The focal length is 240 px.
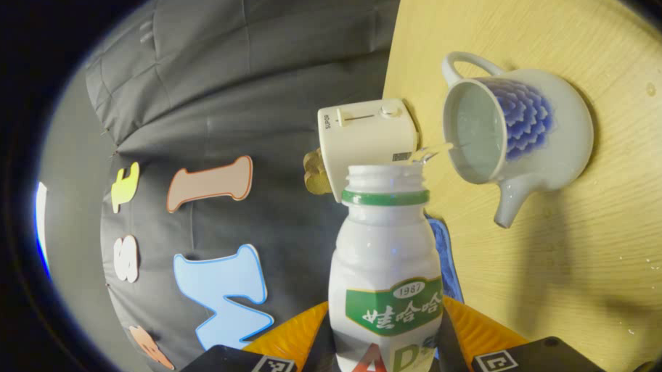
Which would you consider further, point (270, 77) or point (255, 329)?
point (270, 77)

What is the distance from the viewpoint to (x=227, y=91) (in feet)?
2.35

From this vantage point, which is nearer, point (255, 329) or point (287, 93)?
point (255, 329)

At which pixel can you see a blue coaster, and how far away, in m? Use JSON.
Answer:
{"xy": [448, 259], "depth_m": 0.292}

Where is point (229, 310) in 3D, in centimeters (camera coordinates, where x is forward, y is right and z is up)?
(45.5, -26.9, -33.2)

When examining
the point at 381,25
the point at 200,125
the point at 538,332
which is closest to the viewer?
the point at 538,332

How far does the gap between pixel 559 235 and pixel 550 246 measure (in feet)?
0.05

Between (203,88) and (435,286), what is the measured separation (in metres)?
0.95

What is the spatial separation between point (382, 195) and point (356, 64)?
72.5 cm

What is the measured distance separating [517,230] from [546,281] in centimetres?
6.3

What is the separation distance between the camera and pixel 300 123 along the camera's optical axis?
2.191ft

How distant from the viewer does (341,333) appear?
92mm

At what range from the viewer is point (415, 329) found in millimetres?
79

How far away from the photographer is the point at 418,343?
0.08m

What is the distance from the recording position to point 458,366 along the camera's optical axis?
52mm

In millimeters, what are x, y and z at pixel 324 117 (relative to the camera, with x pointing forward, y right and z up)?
(379, -15, 132)

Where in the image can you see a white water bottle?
[385,276]

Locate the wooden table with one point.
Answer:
(610, 240)

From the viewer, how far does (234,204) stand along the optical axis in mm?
567

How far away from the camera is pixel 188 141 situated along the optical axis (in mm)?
733

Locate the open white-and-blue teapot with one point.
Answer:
[552,146]
